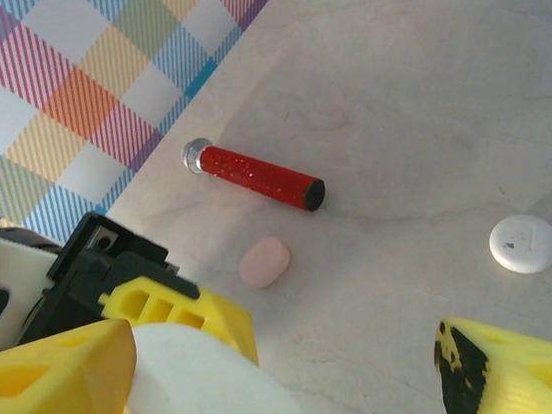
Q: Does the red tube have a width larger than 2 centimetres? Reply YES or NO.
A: YES
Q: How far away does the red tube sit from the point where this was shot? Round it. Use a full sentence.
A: The z-distance from the camera to the red tube is 45 centimetres.
